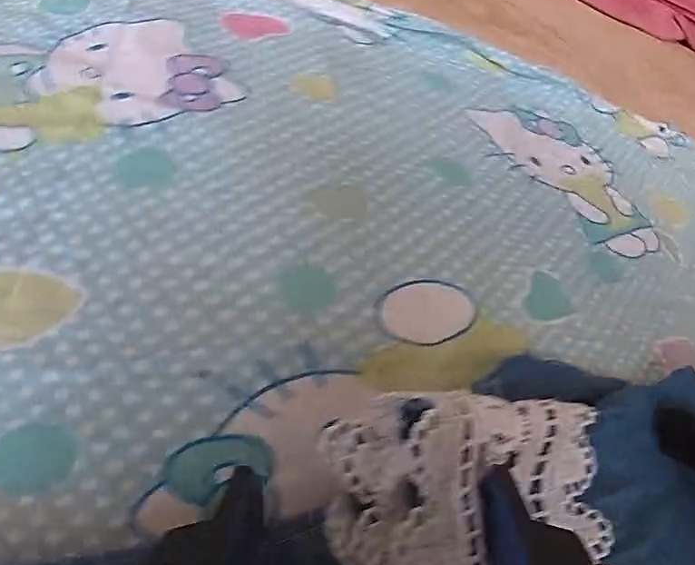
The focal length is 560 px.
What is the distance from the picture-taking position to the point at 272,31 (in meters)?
0.259

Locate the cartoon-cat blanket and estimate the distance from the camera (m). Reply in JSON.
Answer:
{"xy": [100, 206], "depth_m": 0.165}

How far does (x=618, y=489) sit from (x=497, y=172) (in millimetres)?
157

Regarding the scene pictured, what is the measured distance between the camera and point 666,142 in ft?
1.219

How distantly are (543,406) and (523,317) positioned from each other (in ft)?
0.238

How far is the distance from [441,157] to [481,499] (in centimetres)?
17.0

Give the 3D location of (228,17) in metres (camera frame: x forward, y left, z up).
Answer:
(0.255, 0.060, 0.134)

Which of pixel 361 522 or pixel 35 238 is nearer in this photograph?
pixel 361 522

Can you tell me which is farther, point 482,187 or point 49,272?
point 482,187

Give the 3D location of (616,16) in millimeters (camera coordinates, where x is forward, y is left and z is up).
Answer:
(679, -380, 397)

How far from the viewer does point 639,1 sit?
718mm

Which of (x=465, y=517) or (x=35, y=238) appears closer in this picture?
(x=465, y=517)

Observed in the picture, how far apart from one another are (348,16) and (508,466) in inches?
10.66

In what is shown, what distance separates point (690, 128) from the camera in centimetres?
46.7

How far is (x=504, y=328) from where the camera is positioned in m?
0.189

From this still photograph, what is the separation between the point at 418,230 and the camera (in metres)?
0.205

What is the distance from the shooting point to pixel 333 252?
18.3 cm

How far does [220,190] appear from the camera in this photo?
0.184m
